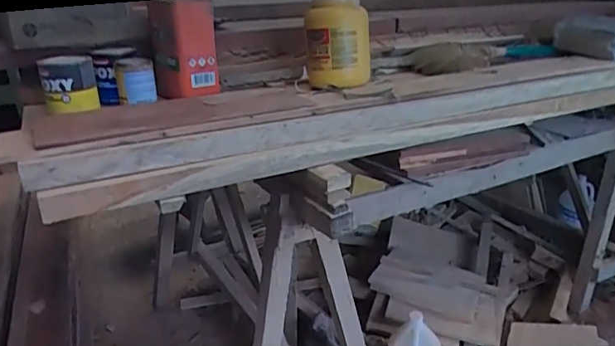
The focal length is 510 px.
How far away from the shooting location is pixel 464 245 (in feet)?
7.45

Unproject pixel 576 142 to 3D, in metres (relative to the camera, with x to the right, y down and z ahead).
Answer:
(0.887, -0.101, 1.682)

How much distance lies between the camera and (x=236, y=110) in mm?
981

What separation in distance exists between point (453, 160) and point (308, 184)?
0.52 m

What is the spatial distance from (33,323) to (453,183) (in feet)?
4.84

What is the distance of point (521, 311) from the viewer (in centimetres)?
196.5

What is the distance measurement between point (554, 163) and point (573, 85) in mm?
304

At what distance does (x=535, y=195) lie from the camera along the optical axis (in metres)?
2.38

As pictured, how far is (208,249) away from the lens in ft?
6.85

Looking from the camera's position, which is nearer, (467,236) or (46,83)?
(46,83)

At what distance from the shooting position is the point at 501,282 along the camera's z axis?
200.7cm

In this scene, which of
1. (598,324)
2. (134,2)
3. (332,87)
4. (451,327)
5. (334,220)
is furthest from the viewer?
(598,324)

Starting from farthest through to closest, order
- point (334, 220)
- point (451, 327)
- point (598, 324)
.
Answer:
point (598, 324) → point (451, 327) → point (334, 220)

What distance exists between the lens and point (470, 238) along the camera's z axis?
2308 millimetres

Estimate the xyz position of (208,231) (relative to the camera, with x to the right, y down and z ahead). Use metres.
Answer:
(-0.511, 0.299, 2.630)

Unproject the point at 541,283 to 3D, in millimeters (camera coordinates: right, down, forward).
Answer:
(951, 448, 2071)

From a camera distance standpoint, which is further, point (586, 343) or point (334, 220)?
point (586, 343)

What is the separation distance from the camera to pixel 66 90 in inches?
41.97

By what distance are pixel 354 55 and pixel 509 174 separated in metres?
0.64

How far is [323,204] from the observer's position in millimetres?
1031

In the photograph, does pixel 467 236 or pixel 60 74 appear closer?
pixel 60 74

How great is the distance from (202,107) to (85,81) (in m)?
0.26

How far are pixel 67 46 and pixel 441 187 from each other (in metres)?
0.97
